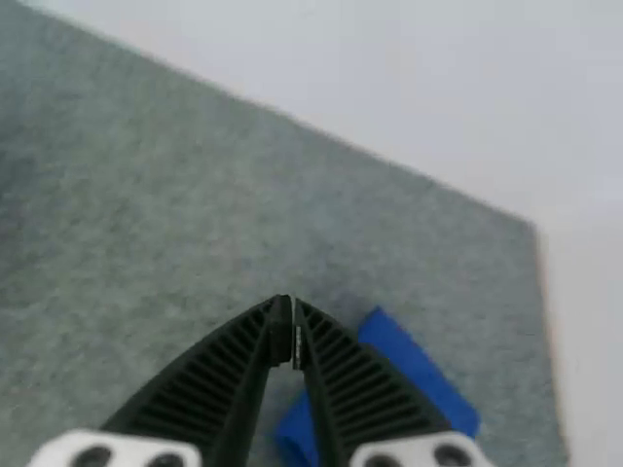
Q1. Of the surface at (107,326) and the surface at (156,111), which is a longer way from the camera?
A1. the surface at (156,111)

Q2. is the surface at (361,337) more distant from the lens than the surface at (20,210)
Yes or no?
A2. yes

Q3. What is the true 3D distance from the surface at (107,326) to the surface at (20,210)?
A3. about 11.8 cm

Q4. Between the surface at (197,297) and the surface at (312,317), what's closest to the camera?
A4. the surface at (312,317)

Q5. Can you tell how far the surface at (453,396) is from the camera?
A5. about 44.1 cm

